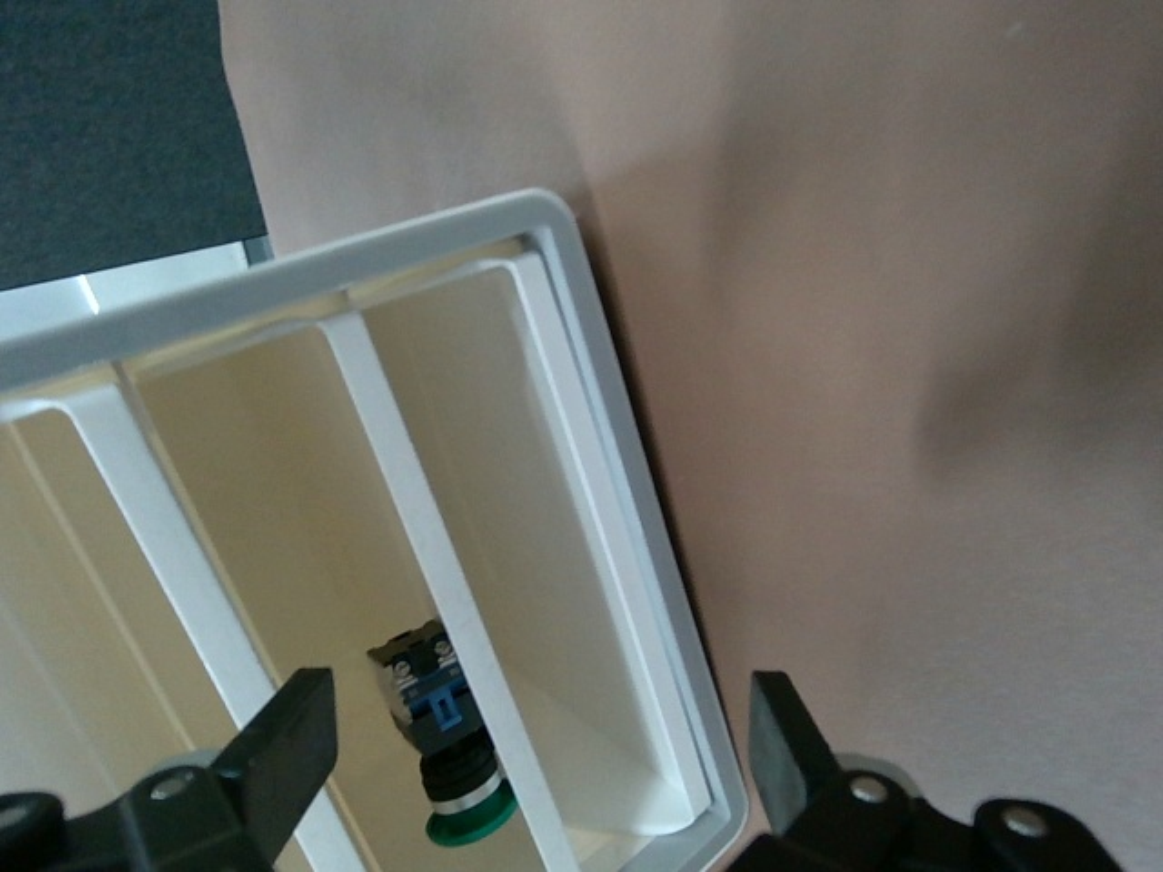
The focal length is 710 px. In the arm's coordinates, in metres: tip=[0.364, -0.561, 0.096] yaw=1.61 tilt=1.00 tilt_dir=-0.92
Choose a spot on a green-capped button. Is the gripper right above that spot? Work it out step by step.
Green-capped button: pixel (446, 774)
Going straight down, the gripper lands at: (816, 525)
Offset right in the picture ≈ -0.075 m
Offset up in the picture ≈ -0.122 m
Picture right, in the arm's axes = (cos(yaw), sin(yaw)) = (cos(1.61), sin(1.61)) = (-0.039, 0.999)
Picture up, in the arm's axes = (-sin(yaw), cos(yaw)) = (-0.999, -0.039)
Move = offset right × picture right + offset up × picture up = -0.075 × (-0.039, 0.999) + (-0.122) × (-0.999, -0.039) = (0.125, -0.070) m
New position = tip + move = (0.364, -0.561) + (0.125, -0.070) = (0.489, -0.631) m
Length of the move = √(0.125² + (-0.070)²) = 0.143 m
Lined up (within 0.02 m)? 0.143 ≥ 0.02, so no
